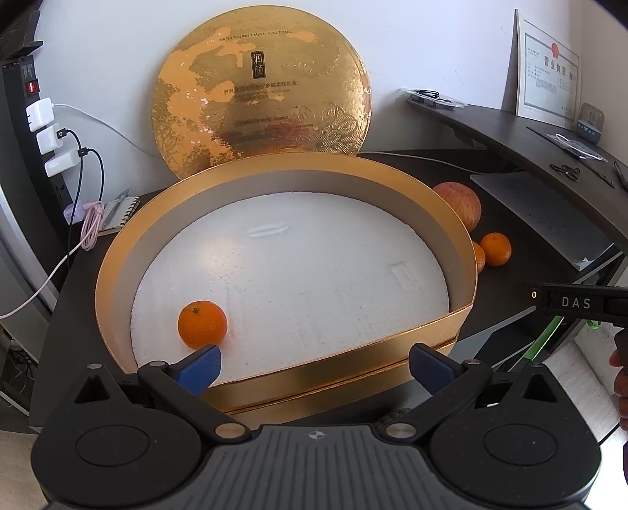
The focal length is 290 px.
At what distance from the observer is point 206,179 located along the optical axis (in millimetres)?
368

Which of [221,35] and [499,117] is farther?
[499,117]

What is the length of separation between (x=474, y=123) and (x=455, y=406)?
508mm

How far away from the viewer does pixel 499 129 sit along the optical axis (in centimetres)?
39.8

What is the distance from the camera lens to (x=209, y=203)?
389 mm

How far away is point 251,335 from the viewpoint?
0.256 meters

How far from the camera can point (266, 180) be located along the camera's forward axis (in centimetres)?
40.9

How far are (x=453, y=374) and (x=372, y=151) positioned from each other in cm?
60.3

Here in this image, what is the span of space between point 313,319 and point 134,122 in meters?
0.494

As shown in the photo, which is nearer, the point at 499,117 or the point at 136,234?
the point at 136,234

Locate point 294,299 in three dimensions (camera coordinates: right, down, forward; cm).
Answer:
(-2.2, 2.3, 28.6)

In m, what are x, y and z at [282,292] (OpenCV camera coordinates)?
(-0.036, 0.017, 0.293)

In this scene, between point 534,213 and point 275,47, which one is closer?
point 275,47

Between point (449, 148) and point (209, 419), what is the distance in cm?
77.9

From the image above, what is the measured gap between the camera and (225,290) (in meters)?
0.296

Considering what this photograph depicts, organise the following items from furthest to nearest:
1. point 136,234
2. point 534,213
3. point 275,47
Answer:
point 534,213, point 275,47, point 136,234

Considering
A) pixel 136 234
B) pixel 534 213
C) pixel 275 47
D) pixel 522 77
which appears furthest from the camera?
pixel 522 77

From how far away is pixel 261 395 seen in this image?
0.170 meters

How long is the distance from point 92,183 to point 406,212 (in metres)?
0.597

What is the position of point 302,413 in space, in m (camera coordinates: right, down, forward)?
(-0.011, 0.106, 0.206)

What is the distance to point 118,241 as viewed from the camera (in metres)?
0.263

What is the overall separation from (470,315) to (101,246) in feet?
1.814

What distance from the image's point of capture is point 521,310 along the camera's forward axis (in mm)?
283
